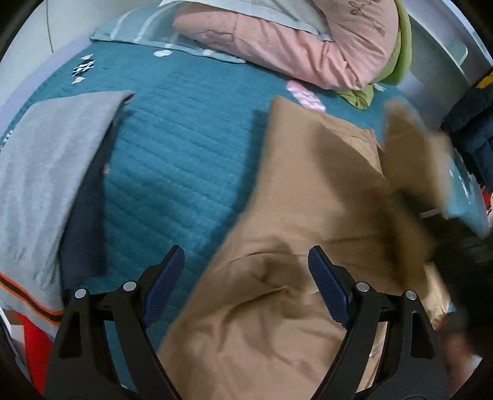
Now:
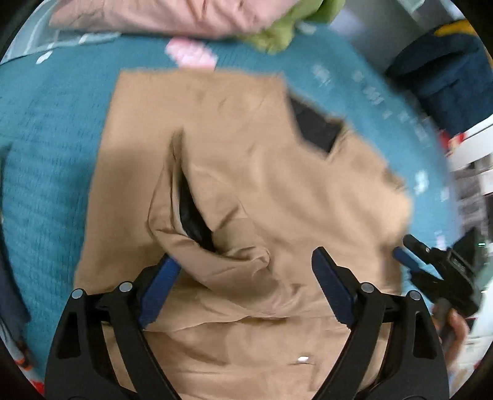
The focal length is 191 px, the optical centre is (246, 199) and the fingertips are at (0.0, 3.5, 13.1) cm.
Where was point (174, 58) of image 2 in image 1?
[296, 98]
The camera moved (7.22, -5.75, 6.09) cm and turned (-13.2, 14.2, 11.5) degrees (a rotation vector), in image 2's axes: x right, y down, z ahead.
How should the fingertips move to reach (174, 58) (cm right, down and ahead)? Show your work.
Same point in image 1: (296, 98)
Lens distortion: too large to triangulate
Depth by eye ≈ 18.8 cm
Right of the camera ≈ -9.6 cm
Down from the camera ≈ -18.7 cm
Offset = (right, down, depth) − fingertips = (-9.6, -18.7, 18.8) − (0.0, 3.5, 13.1) = (-9.6, -22.2, 5.7) cm
Would closing now pinch that exact spot? no
